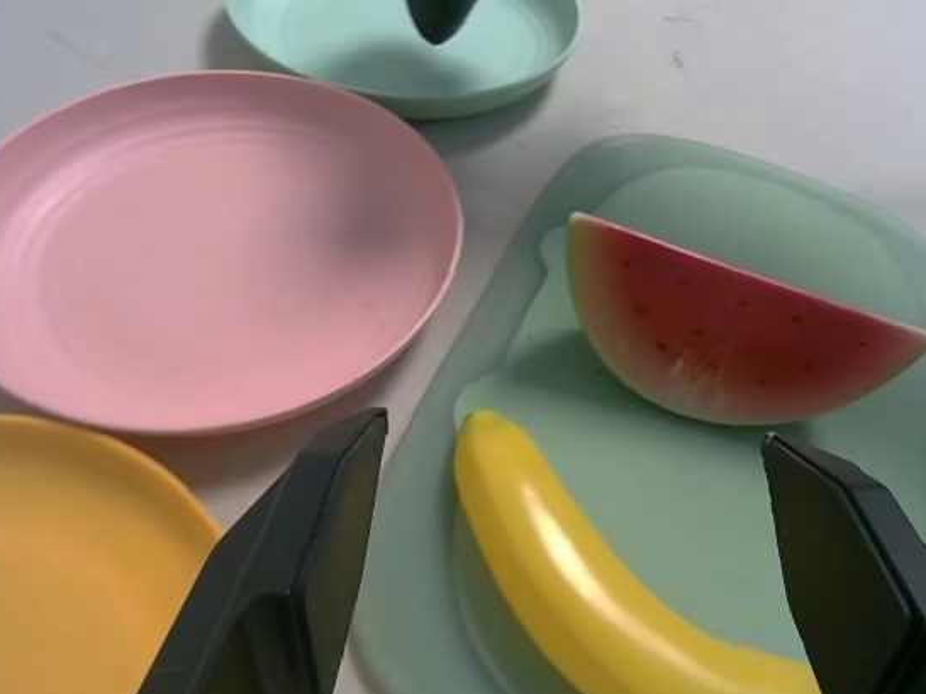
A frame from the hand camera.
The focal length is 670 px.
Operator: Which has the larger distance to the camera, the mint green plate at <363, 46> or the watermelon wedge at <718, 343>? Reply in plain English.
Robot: I'd go with the mint green plate.
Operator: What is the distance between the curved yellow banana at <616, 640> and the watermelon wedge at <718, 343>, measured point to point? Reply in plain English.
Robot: I get 11.4 cm.
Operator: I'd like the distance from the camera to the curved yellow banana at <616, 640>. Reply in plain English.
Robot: It's 19.4 cm away.
